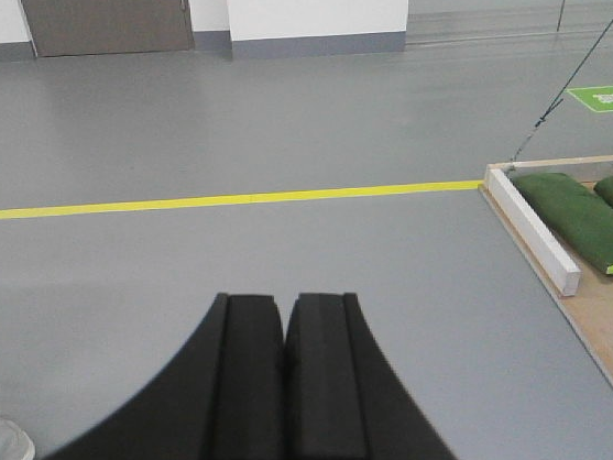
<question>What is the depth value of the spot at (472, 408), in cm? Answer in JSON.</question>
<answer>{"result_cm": 112.9}</answer>
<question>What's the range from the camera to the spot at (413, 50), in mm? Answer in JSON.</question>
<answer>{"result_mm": 2921}</answer>
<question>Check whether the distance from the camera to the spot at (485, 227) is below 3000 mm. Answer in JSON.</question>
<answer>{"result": true}</answer>
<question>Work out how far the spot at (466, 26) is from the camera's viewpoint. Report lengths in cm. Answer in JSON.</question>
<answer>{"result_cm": 305.3}</answer>
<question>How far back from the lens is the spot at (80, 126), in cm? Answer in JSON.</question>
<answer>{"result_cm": 230.1}</answer>
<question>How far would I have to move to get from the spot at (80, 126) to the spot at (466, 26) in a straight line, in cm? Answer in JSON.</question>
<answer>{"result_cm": 213.6}</answer>
